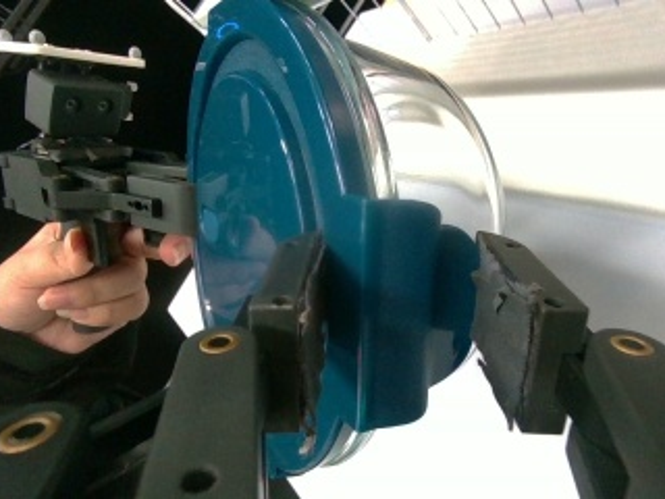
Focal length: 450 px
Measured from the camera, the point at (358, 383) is 0.096 meters away.
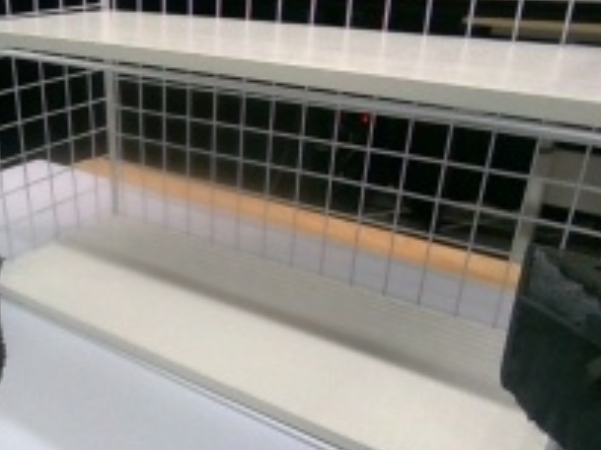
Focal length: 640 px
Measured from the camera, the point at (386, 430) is 0.344 meters away.
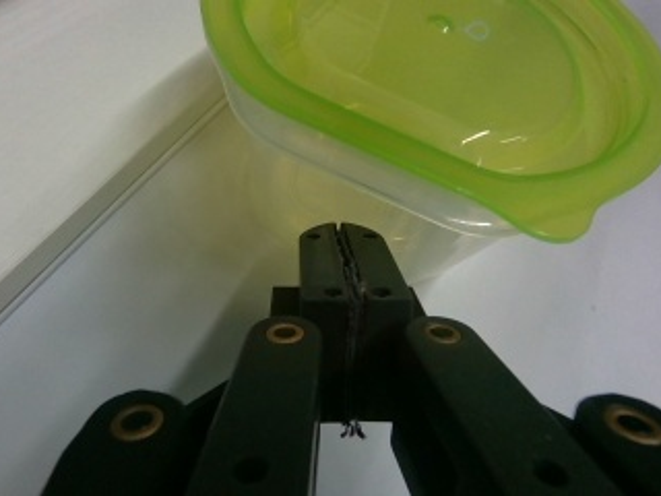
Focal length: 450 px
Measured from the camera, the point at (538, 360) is 0.130 meters away.
